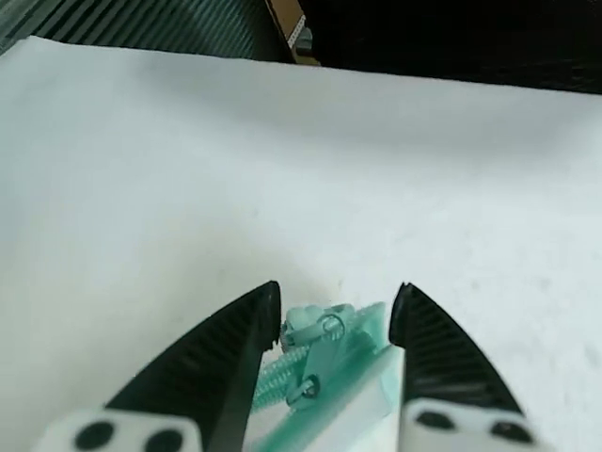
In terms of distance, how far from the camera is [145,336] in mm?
368

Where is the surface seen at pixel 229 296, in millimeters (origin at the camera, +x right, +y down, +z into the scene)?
(-71, 61, 370)

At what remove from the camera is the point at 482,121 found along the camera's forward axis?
0.402 m

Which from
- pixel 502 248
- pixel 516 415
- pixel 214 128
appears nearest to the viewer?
pixel 516 415

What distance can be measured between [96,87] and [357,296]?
0.424 metres

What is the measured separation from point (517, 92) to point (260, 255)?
0.290m

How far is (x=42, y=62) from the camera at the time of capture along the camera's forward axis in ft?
1.893

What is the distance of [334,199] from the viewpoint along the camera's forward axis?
0.394 m

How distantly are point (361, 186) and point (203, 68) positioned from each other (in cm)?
25.8

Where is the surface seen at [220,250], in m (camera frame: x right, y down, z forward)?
(-0.083, 0.023, 0.392)

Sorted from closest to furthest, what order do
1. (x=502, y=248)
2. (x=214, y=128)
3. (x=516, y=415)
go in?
(x=516, y=415)
(x=502, y=248)
(x=214, y=128)

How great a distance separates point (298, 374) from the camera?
5.95 inches

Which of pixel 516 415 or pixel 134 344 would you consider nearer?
pixel 516 415

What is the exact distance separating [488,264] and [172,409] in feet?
1.013

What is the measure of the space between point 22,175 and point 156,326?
0.886 ft

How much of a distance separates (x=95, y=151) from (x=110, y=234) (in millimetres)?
118

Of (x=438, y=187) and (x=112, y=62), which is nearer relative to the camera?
(x=438, y=187)

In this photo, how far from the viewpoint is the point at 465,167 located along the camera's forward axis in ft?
1.259

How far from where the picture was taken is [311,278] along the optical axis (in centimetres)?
36.3

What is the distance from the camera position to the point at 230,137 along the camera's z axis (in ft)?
1.485

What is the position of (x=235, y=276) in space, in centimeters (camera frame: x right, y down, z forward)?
(-6.6, 4.5, 37.7)

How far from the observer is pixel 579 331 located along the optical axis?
30.6 centimetres

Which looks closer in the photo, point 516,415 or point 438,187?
point 516,415
